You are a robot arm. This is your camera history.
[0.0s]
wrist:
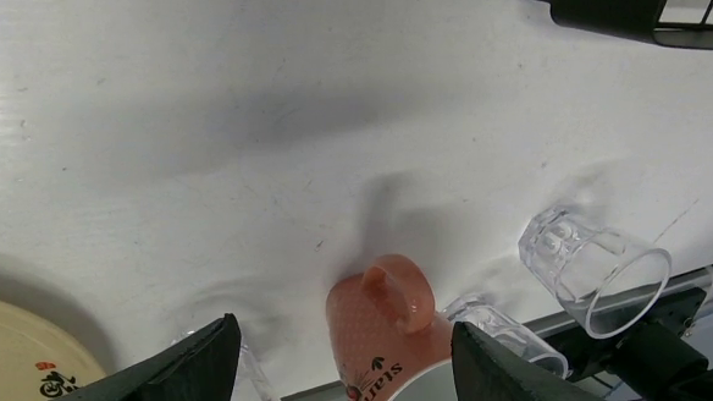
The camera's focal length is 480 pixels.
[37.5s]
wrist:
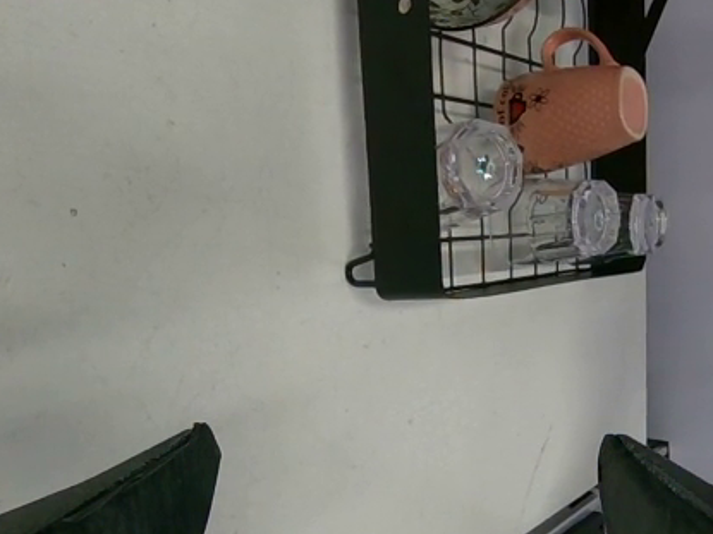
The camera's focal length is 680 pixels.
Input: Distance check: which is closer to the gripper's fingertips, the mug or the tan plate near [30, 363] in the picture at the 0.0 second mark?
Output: mug
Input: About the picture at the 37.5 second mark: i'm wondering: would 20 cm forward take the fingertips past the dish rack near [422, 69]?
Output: nope
